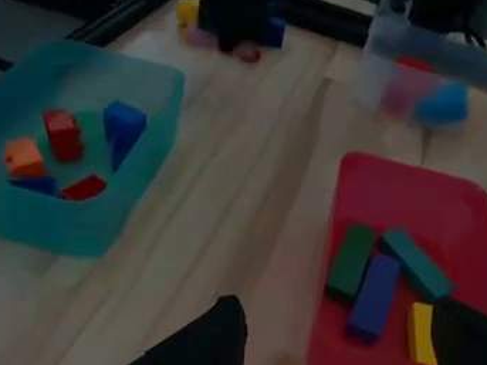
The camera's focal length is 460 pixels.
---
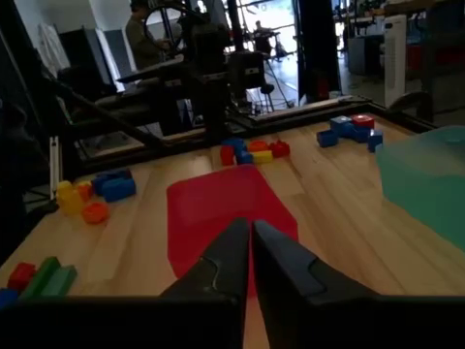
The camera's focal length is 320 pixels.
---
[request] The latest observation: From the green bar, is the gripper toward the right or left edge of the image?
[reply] Right
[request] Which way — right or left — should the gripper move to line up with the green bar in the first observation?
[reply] Right
